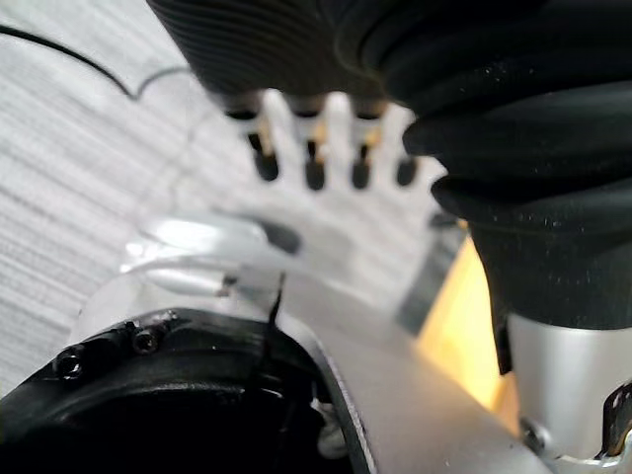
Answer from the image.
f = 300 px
Verify: pixel (17, 244) has smaller depth from the camera than pixel (258, 48).
Answer: no
Pixel (382, 377) to pixel (390, 217), how far? Tell me briefly.
Answer: That's roughly 0.577 meters.
What's the distance to pixel (382, 377) from the camera position? Tell me briefly.
Answer: Roughly 0.074 meters.
How far is pixel (53, 105) from where the picture was taken? Tell me briefly.
Answer: It's roughly 0.415 meters from the lens.
